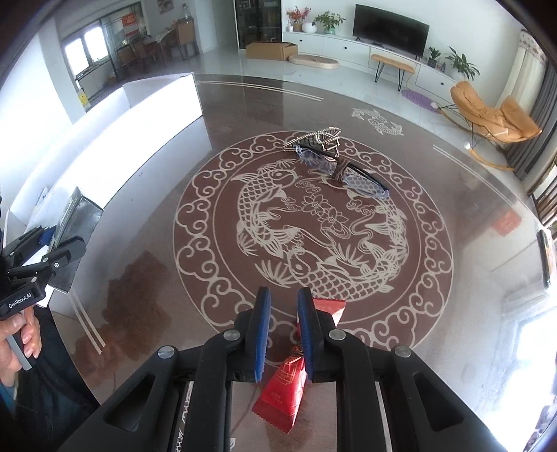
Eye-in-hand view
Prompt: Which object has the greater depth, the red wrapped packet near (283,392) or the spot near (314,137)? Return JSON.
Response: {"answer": "spot near (314,137)"}

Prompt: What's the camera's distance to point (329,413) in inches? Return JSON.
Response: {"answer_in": 5.7}

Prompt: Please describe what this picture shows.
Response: A gripper is positioned above a dark, glossy surface with an ornate pattern, on which a red packet and a pair of glasses lie, with a furnished room in the background.

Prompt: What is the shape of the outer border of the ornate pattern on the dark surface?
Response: Round, like a circle.

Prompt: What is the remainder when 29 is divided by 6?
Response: The remainder is five.

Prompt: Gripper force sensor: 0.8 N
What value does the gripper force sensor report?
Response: The gripper force sensor reports 0.8 N.

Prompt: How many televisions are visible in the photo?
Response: There is one television visible.

